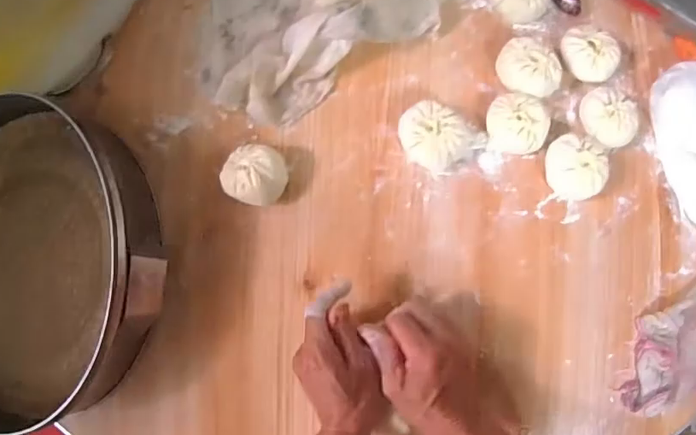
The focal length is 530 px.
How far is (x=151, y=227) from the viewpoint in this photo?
555mm

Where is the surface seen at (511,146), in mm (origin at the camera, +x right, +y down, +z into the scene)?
(166, -77, 522)

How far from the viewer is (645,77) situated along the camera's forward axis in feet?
1.77

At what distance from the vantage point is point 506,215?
0.54m

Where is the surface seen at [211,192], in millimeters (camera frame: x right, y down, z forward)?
(-148, -30, 561)

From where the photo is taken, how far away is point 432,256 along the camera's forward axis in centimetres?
53.7

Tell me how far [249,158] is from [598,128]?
36.2cm

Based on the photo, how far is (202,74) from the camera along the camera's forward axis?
572 millimetres

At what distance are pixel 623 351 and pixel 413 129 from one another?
328 mm

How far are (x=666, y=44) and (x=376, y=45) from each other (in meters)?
0.36

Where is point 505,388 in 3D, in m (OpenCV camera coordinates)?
(0.165, 0.176, 0.514)

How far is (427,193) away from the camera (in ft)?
1.79

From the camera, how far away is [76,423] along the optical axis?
533mm

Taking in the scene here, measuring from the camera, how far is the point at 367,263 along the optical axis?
53.8 centimetres

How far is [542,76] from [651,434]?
41.8cm

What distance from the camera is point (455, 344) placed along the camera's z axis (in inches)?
17.53
